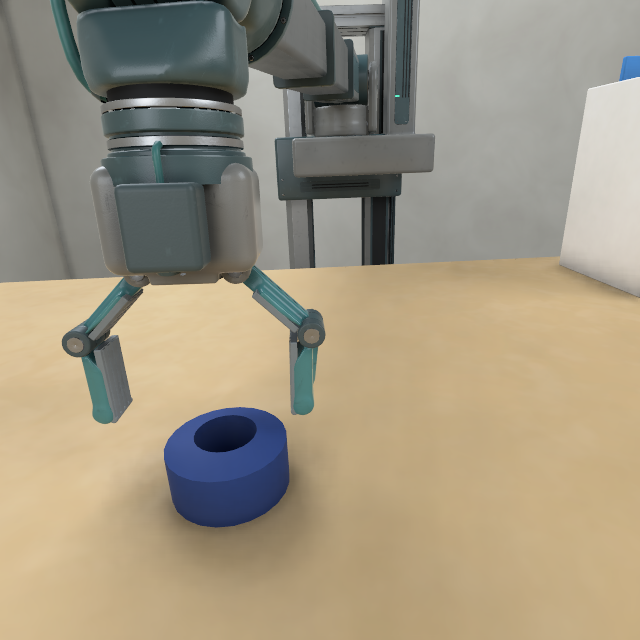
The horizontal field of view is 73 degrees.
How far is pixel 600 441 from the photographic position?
284mm

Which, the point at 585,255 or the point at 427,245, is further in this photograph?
the point at 427,245

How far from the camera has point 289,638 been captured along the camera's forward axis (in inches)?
6.88

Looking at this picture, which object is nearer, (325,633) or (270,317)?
(325,633)

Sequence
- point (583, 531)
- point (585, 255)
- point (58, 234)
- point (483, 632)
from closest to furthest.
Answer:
point (483, 632) → point (583, 531) → point (585, 255) → point (58, 234)

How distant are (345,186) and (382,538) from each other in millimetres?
1137

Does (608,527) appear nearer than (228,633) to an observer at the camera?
No

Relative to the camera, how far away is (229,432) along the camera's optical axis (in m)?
0.270

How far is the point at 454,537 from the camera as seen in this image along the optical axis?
21.8 centimetres

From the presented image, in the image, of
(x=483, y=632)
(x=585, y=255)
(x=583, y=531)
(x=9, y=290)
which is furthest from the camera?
(x=9, y=290)

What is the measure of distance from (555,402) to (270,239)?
7.336 feet

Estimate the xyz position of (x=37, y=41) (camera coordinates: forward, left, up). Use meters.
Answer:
(2.063, 1.353, 1.334)

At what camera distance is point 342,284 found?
2.137ft

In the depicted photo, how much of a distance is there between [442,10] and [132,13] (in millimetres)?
2472

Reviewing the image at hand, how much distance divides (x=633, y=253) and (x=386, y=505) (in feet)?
1.691

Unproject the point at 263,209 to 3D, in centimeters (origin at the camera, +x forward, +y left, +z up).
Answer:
(239.4, 31.4, 61.4)

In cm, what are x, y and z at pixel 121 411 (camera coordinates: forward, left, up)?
(24.5, 11.3, -5.2)

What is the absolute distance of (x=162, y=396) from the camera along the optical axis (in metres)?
0.359

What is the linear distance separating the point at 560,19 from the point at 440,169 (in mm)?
886

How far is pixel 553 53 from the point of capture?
7.209 feet

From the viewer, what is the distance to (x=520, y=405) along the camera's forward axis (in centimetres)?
32.7

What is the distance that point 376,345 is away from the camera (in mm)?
439

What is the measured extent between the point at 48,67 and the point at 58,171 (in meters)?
0.483
